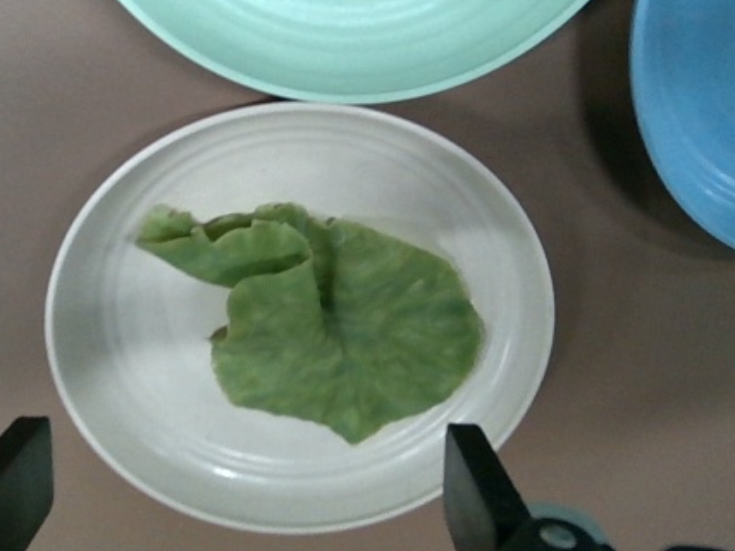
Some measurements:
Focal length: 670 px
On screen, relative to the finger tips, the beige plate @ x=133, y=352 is higher.
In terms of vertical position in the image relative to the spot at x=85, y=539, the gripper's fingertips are further up.
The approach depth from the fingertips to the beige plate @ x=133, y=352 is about 117 mm.
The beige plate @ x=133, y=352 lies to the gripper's left.
